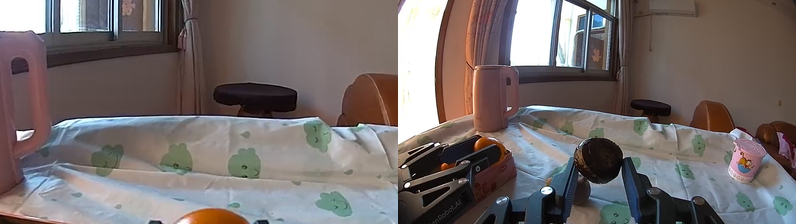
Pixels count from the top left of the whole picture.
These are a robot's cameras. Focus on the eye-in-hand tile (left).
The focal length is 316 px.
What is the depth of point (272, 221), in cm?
31.5
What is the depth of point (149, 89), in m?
2.058
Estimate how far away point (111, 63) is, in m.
1.651
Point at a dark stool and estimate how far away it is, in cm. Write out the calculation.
Position in the image: (254, 99)
Edge pixels: (212, 97), (297, 102)
Size in the image = √((297 − 212)² + (102 − 97)²) = 85 px
Physical size ≈ 57.9 cm
Distance from the camera = focal length × physical size ÷ size in the image = 316 × 57.9 ÷ 85 = 215.3 cm
